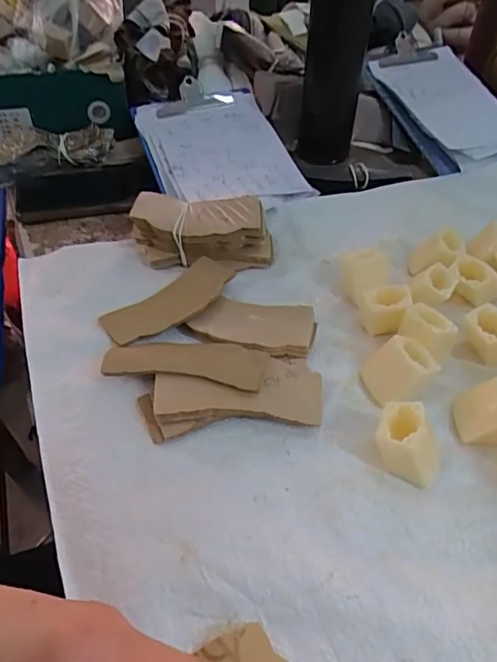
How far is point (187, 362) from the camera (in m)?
0.361
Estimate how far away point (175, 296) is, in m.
0.402
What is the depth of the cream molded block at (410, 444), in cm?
31.8
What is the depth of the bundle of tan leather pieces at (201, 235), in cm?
45.8
